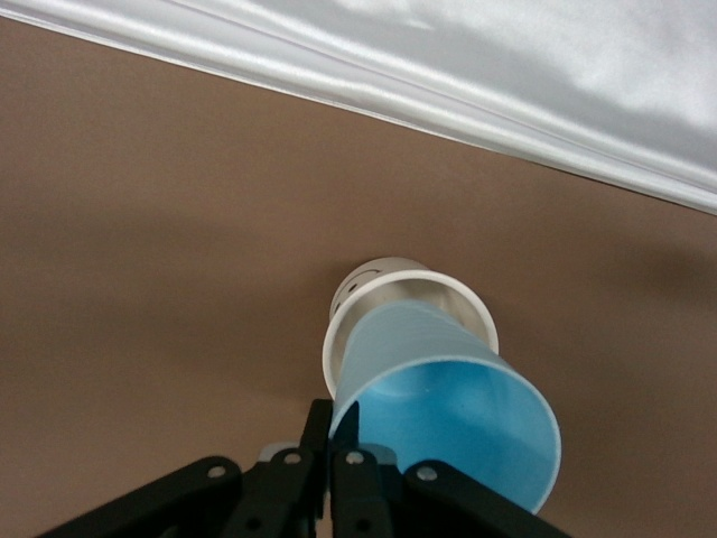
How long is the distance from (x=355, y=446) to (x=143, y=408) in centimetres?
24.6

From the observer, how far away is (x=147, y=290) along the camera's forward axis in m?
0.299

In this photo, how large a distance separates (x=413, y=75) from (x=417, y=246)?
0.112 meters

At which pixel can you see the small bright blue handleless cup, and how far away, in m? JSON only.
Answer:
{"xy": [448, 404], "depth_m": 0.209}

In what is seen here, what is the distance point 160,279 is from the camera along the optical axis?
29.8 centimetres

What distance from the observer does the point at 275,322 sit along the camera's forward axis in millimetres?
308

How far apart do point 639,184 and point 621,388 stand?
15.5 centimetres

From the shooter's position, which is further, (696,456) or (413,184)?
(696,456)

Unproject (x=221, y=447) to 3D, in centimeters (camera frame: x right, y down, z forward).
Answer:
(-10.5, 13.0, 32.3)

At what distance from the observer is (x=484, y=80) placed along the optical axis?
0.283m

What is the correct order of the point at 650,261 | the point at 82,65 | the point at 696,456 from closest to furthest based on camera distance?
1. the point at 82,65
2. the point at 650,261
3. the point at 696,456

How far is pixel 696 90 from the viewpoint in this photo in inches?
11.53

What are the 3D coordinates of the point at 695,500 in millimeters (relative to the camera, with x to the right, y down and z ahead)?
(277, 188, 359)

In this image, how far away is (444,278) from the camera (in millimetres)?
240

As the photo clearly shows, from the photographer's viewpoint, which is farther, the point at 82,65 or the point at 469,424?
the point at 82,65

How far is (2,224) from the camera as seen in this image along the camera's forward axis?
28.6 cm

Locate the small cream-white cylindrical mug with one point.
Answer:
[375,294]

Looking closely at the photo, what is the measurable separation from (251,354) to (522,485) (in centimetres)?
21.1

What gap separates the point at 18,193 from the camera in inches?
11.15
